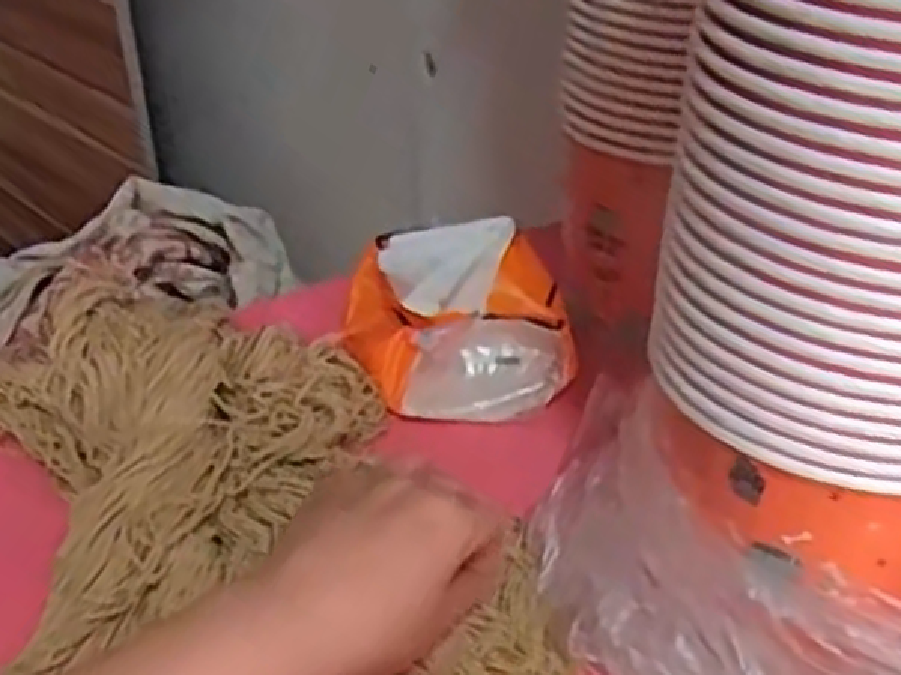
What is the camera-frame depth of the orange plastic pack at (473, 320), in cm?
63.8
